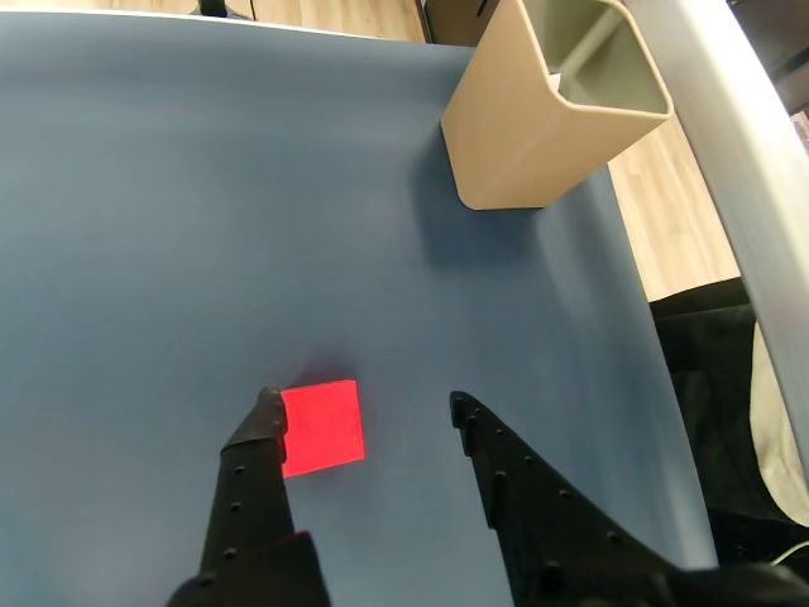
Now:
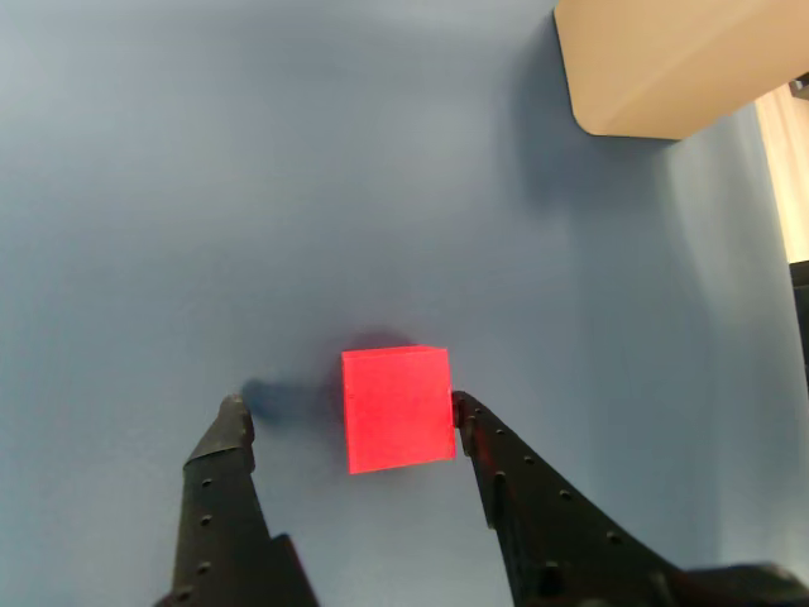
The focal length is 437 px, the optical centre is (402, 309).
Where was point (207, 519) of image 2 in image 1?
on the gripper
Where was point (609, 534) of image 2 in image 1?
on the gripper
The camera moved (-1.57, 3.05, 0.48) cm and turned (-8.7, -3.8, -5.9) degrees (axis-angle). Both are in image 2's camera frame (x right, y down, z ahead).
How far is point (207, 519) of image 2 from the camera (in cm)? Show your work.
Match in image 1: it moves with the camera, so can't triangulate
Depth by eye ≈ 9.1 cm
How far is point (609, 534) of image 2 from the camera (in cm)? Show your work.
Match in image 1: it moves with the camera, so can't triangulate
Depth by eye ≈ 8.0 cm
